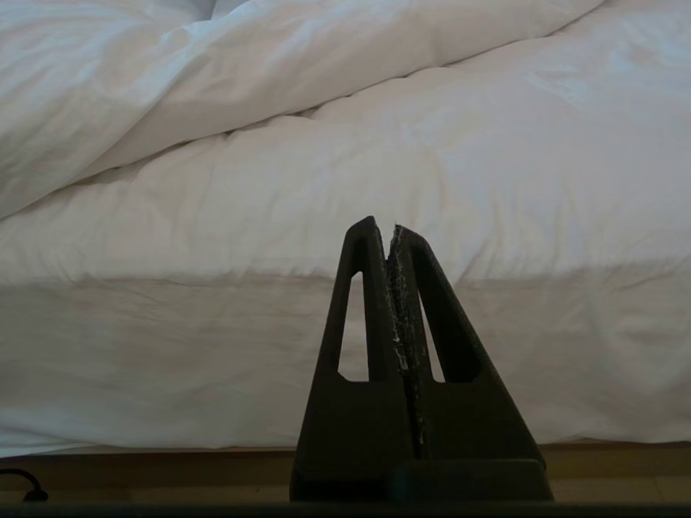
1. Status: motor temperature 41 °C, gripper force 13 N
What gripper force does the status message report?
The reported gripper force is 13 N.
2. Taking depth into account, what's the distance between the duvet located at 396,158 and the spot at pixel 501,234? Answer in a sentence.
The distance of the duvet located at 396,158 from the spot at pixel 501,234 is about 11.4 cm.
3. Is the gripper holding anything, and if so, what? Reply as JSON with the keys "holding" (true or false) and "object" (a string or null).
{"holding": false, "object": null}
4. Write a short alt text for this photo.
A dark two-fingered gripper points toward a bed with rumpled white bedding.
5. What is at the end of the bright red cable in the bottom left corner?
The cable in the bottom left corner is black, not red, and it ends in a small dark piece that looks like a plug or connector.
